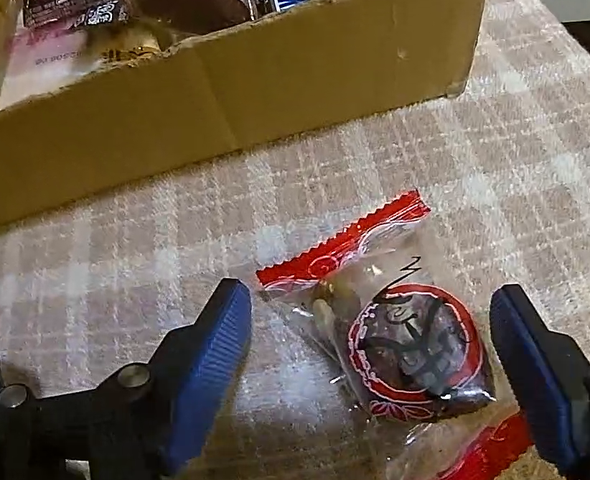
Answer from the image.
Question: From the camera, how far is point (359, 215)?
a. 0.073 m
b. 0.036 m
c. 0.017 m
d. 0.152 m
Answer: d

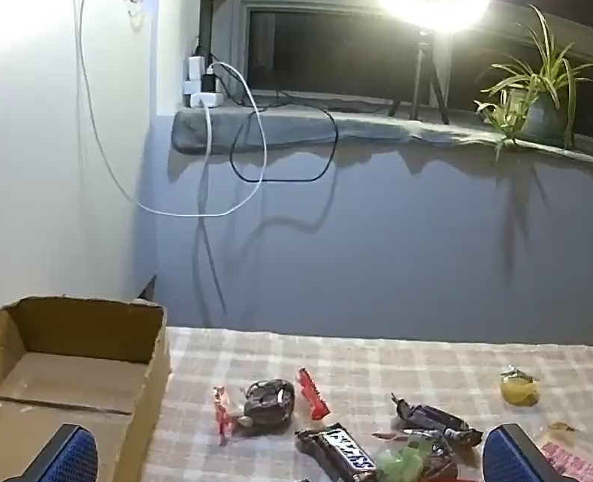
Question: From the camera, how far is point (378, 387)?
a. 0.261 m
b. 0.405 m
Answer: b

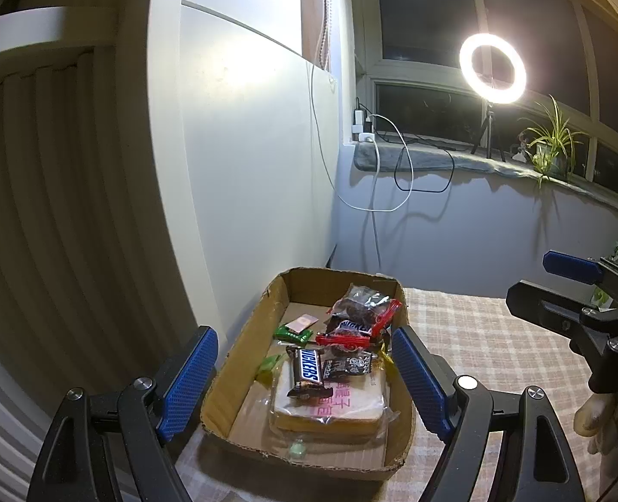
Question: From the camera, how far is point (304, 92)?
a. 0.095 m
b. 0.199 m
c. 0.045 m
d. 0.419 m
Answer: d

